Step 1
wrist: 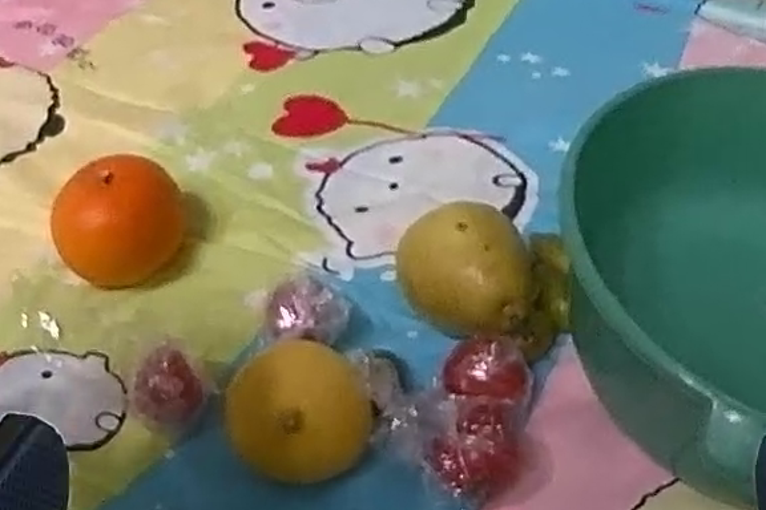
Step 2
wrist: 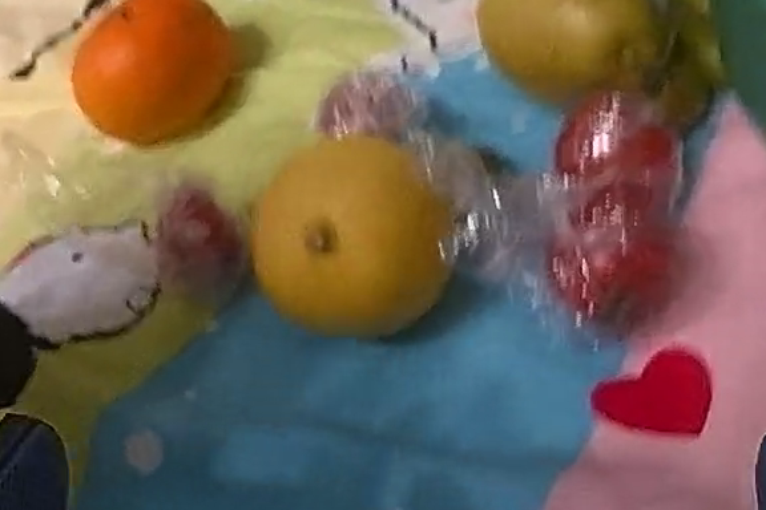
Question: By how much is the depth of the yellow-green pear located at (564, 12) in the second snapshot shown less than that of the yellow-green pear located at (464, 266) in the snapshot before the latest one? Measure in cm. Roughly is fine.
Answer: 10cm.

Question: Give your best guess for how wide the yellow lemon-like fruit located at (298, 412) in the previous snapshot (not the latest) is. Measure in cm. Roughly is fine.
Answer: 5cm.

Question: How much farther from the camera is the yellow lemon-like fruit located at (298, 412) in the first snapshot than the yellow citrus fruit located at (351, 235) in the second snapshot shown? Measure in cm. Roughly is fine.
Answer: 8cm.

